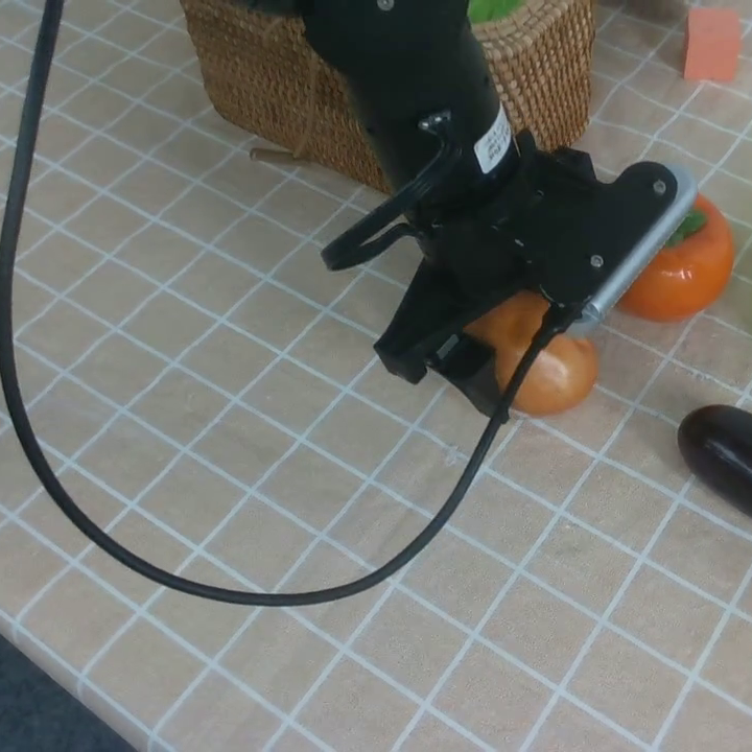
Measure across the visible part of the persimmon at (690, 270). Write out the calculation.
True size: about 6.8 cm
Edges: (653, 320), (726, 222)
Size in the image = sqrt((726 - 653)^2 + (320 - 222)^2) = 122 px
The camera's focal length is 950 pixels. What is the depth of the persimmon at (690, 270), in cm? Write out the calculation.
Depth = focal length * true size / size in the image = 950 * 6.8 / 122 = 53.0 cm
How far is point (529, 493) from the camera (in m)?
0.498
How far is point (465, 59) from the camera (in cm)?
36.4
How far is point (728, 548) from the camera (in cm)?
47.8
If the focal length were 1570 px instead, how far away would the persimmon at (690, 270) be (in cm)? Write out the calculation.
Depth = focal length * true size / size in the image = 1570 * 6.8 / 122 = 87.5 cm
